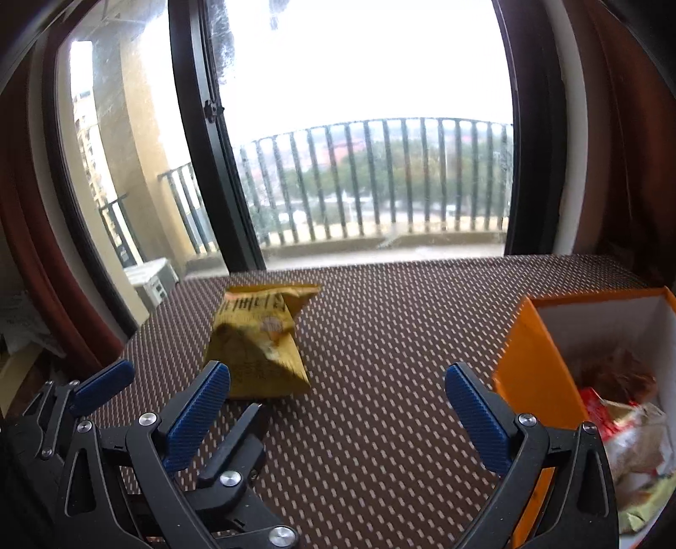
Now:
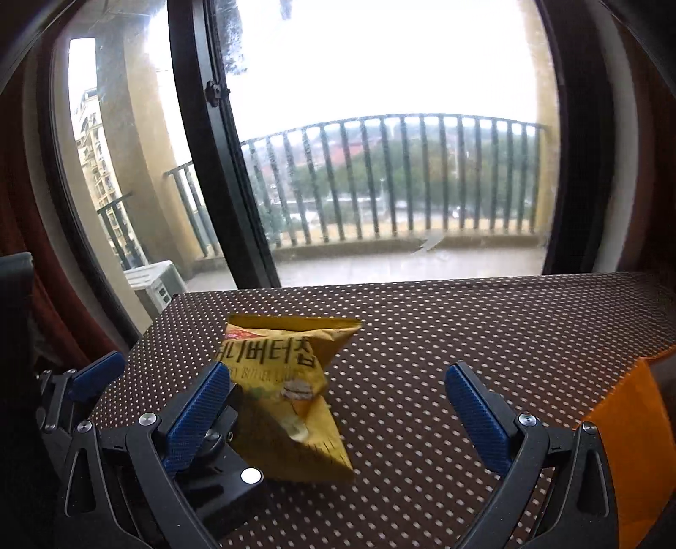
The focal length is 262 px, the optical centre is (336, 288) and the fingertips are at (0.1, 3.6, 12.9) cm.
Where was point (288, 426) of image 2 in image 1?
[264, 348]
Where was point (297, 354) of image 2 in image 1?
[273, 302]
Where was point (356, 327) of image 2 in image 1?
[318, 290]
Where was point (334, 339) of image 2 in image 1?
[300, 296]
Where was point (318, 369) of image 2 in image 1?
[287, 313]
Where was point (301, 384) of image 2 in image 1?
[275, 320]
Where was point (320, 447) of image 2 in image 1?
[286, 363]
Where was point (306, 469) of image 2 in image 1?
[275, 384]
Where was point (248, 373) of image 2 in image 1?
[239, 317]
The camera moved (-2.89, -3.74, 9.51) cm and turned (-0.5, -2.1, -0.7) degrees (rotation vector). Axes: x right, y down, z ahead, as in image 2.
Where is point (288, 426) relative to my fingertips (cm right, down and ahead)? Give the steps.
Match in image 1: (264, 348)
Lens distortion: too large to triangulate
Depth by eye ≈ 15.6 cm
Right of the camera ≈ -3.2 cm
Down from the camera ≈ 9.2 cm
From the fingertips = (right, down, depth) - fingertips = (-3.2, 9.2, 15.6) - (0.1, 3.6, 12.9) = (-3.3, 5.6, 2.7) cm
Would closing now pinch that exact spot? no
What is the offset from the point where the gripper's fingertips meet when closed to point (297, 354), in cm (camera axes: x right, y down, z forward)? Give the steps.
Match in image 1: (273, 302)
Lens distortion: small
With the camera's turn undone = (273, 302) rotated by (0.5, 2.1, 0.7) degrees = (283, 299)
Parallax in y = 299 - 354 = -55 px
Pixels from centre = 299 - 288 = 11 px
Depth = (focal length * move down - pixels from centre * move ahead) / parallax = (262 * (-3.74) - 11 * 9.51) / (-55) = (-979.88 - 104.61) / (-55) = -1084.49 / (-55) = 19.7 cm
Right of the camera = (x - centre x) * depth / focal length = (297 - 336) * 19.7 / 262 = -2.9 cm
Down from the camera = (y - centre y) * depth / focal length = (354 - 288) * 19.7 / 262 = 5.0 cm
From the fingertips = (right, down, depth) - fingertips = (-2.9, 5.0, 19.7) - (0.1, 3.6, 12.9) = (-3.0, 1.4, 6.8) cm
Would closing now pinch that exact spot? no
